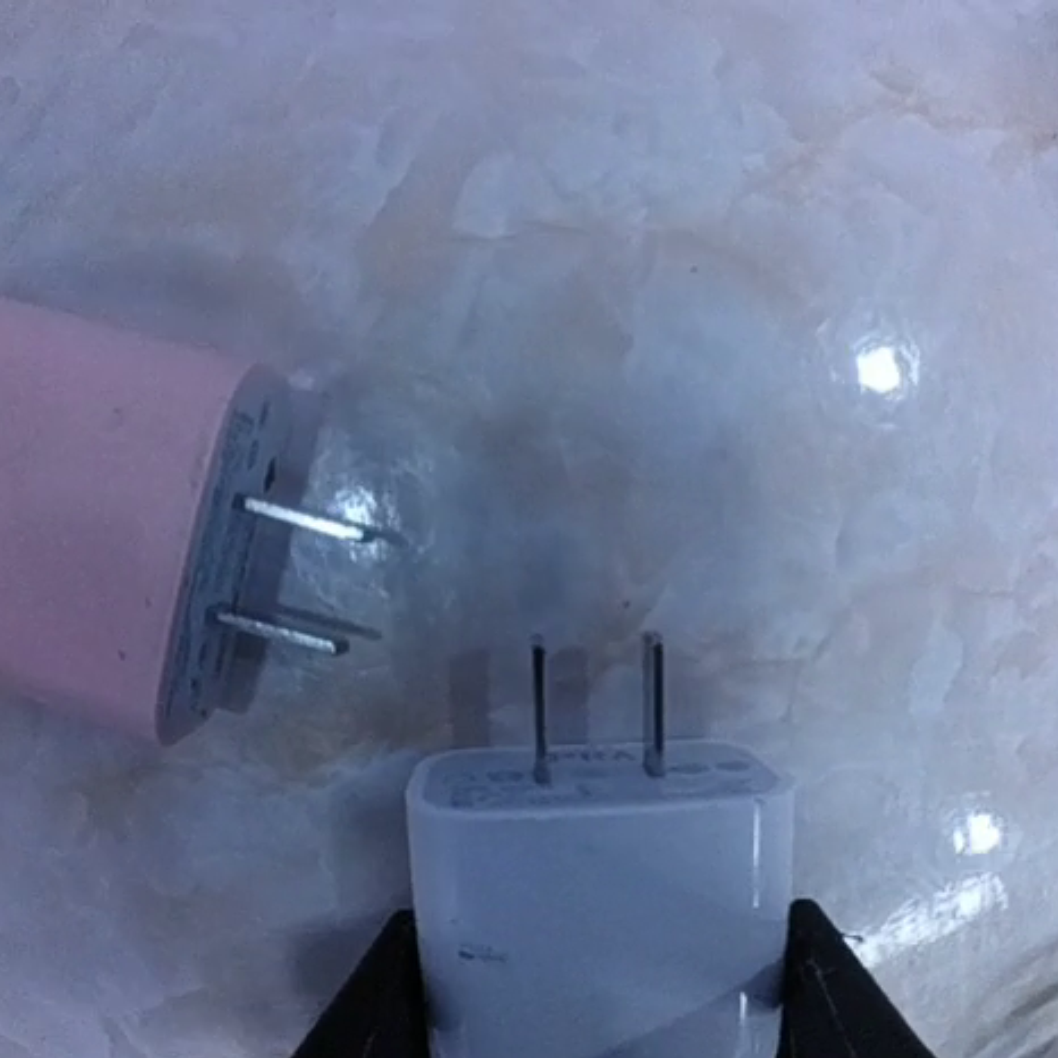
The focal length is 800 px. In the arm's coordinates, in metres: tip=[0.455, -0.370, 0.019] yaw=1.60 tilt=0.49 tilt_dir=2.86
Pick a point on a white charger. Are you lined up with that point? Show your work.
White charger: at (602, 886)
Spot straight below the gripper: (602, 942)
Offset right in the picture: about -0.003 m
Offset up in the picture: about 0.016 m
Picture right, in the arm's axes = (cos(yaw), sin(yaw)) = (cos(1.60), sin(1.60)) = (-0.029, 1.000)
Picture up, in the arm's axes = (-sin(yaw), cos(yaw)) = (-1.000, -0.029)
Move = offset right * picture right + offset up * picture up = -0.003 * (-0.029, 1.000) + 0.016 * (-1.000, -0.029) = (-0.016, -0.003) m
Target = tip + move = (0.455, -0.370) + (-0.016, -0.003) = (0.439, -0.373) m
Distance to move = sqrt((-0.016)^2 + (-0.003)^2) = 0.016 m
Lined up (within 0.02 m)? 0.016 < 0.02, so yes
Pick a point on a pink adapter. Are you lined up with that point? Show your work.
Pink adapter: at (78, 471)
Spot straight below the gripper: (602, 942)
Offset right in the picture: about -0.053 m
Offset up in the picture: about 0.059 m
Picture right, in the arm's axes = (cos(yaw), sin(yaw)) = (cos(1.60), sin(1.60)) = (-0.029, 1.000)
Picture up, in the arm's axes = (-sin(yaw), cos(yaw)) = (-1.000, -0.029)
Move = offset right * picture right + offset up * picture up = -0.053 * (-0.029, 1.000) + 0.059 * (-1.000, -0.029) = (-0.057, -0.055) m
Target = tip + move = (0.455, -0.370) + (-0.057, -0.055) = (0.398, -0.425) m
Distance to move = sqrt((-0.057)^2 + (-0.055)^2) = 0.079 m
Lined up (within 0.02 m)? 0.079 >= 0.02, so no
